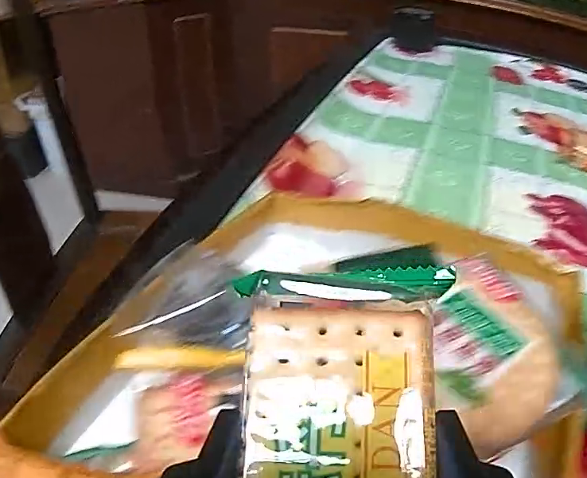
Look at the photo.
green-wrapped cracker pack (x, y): (336, 477)
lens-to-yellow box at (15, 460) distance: 12.8 cm.
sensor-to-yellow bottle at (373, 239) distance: Not in this picture.
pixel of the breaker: Breaker not found.
